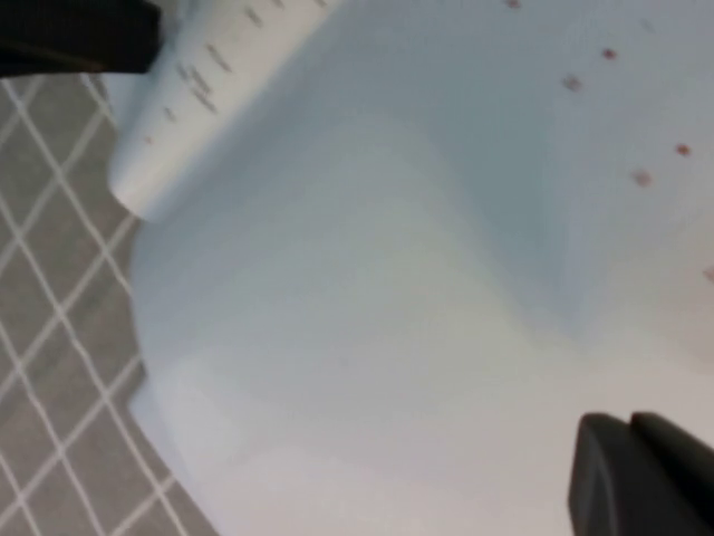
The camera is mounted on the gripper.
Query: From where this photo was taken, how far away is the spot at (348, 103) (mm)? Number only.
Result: 198
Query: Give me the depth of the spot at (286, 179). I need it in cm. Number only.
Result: 21.0
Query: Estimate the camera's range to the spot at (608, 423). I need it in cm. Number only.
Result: 11.0
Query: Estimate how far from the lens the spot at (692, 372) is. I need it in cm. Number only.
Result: 15.2
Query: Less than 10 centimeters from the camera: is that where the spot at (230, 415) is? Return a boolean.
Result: false
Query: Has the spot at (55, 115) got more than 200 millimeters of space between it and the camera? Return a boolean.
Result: true
